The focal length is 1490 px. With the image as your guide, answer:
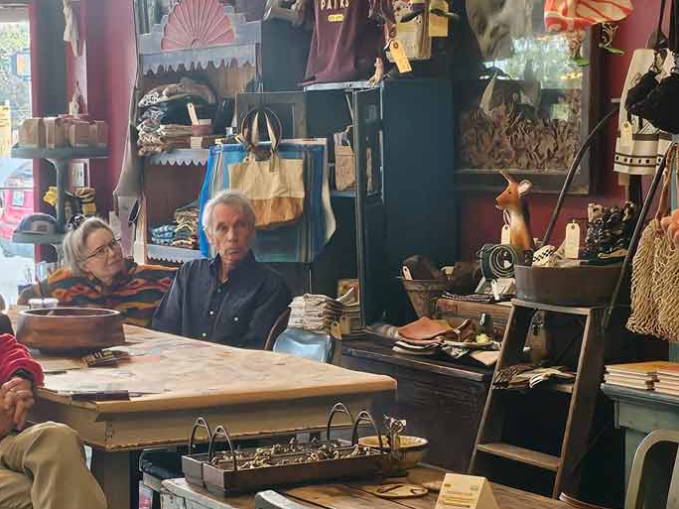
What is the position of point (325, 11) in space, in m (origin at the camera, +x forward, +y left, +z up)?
(6.65, 0.06, 1.08)

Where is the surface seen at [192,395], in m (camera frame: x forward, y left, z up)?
(4.30, 0.43, -0.41)

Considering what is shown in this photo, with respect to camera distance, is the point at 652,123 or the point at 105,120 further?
the point at 105,120

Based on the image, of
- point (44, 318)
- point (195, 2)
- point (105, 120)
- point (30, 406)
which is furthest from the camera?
point (105, 120)

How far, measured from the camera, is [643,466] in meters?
3.43

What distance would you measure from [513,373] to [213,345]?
111 centimetres

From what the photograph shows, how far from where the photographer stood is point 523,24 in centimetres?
590

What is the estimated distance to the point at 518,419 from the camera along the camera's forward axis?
5.32 m

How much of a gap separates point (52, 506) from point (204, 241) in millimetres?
3310

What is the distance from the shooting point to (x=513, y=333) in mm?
5198

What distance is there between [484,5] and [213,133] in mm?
1981

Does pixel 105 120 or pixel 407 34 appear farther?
pixel 105 120

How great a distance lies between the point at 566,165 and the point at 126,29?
455 centimetres

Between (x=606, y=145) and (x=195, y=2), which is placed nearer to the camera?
(x=606, y=145)

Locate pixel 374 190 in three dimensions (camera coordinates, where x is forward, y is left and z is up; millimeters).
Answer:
(6237, -147, 269)

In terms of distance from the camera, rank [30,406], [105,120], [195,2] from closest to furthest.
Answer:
[30,406], [195,2], [105,120]

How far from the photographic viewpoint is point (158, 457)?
17.2 ft

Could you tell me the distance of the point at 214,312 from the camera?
237 inches

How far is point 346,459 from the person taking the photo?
336 cm

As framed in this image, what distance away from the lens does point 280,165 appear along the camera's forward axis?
21.7ft

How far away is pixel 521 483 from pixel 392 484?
2.03 meters

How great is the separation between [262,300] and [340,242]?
742 millimetres

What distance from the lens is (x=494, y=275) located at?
5.62 meters
